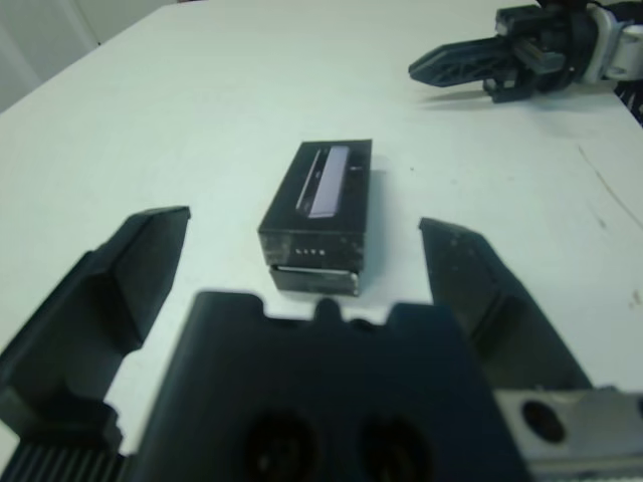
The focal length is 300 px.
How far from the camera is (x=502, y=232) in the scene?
18.3 centimetres

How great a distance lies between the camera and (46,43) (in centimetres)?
200.9

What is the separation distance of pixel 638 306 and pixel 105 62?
0.729 meters

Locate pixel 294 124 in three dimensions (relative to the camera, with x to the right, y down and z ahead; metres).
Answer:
(-0.009, -0.119, 0.297)

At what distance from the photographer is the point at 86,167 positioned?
30.3 cm

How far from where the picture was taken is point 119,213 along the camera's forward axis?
249mm

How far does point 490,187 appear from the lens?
20.7 centimetres

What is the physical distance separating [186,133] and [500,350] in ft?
1.089

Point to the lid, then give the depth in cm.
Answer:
[328, 186], 17.6 cm

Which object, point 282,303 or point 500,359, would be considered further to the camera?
point 282,303

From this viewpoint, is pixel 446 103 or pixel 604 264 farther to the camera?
pixel 446 103

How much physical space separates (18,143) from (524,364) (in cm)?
53.4

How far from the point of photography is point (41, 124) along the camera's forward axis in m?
0.393

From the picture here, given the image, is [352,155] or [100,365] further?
[352,155]

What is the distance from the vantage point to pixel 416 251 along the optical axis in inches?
7.21

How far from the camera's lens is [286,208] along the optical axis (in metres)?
0.164

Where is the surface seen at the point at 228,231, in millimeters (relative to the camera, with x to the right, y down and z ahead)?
(-55, -8, 217)

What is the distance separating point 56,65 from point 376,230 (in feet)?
9.668
